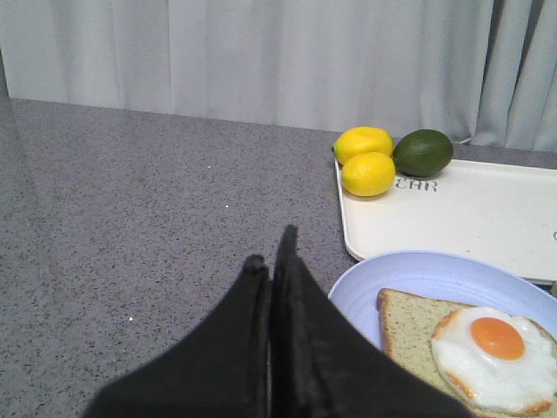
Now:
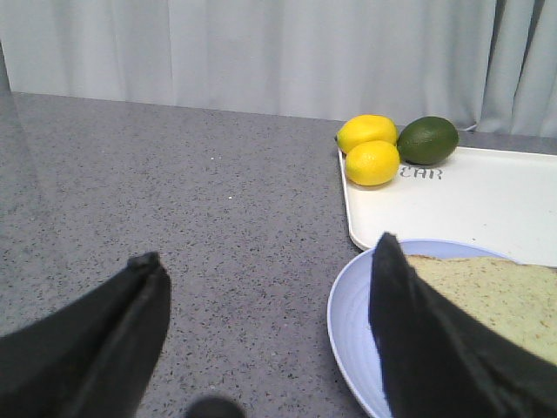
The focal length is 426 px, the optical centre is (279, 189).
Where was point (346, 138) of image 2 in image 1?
[343, 149]
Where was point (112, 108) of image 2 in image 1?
[110, 115]
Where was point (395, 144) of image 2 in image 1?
[391, 155]
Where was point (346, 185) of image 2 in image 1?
[342, 196]
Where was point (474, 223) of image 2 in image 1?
[469, 235]
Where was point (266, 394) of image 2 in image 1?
hidden
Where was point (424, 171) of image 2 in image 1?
[419, 182]
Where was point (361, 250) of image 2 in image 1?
[356, 260]
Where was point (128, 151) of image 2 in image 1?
[125, 159]
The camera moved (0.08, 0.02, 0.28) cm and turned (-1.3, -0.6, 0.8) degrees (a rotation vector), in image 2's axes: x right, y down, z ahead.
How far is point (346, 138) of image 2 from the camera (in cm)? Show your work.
Same point in image 1: (343, 149)
Lens distortion: small
Without the rotation = (343, 149) rotated by (1.3, 0.6, -0.8) degrees = (347, 138)
Parallax in x = 347 - 346 = 1 px, too small to triangulate
Depth: about 59.0 cm
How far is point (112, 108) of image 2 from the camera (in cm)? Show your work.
Same point in image 1: (110, 115)
Lens distortion: small
Without the rotation = (110, 115) rotated by (1.3, 0.6, -0.8) degrees = (113, 108)
Parallax in x = 113 - 112 = 1 px, too small to triangulate
Depth: about 72.8 cm
